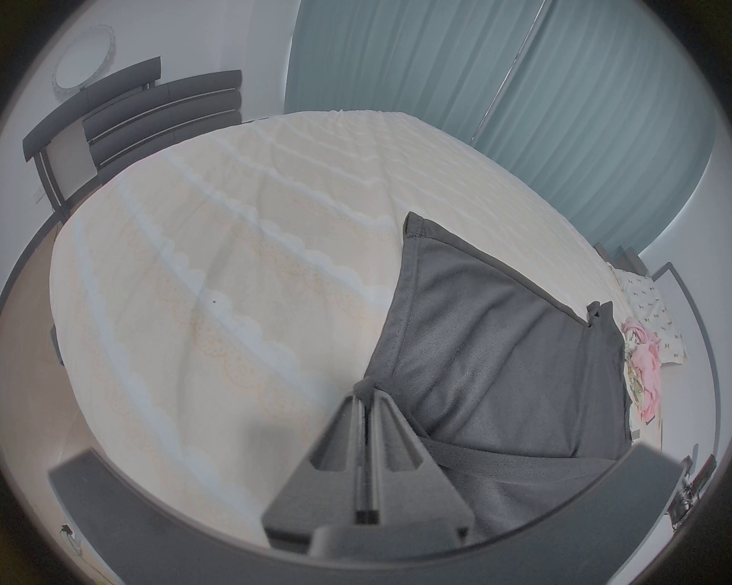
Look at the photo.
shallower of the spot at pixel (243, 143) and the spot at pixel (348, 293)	The spot at pixel (348, 293).
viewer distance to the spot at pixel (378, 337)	5.2 in.
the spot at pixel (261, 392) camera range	3.7 in.
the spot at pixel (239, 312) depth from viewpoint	4.6 in.
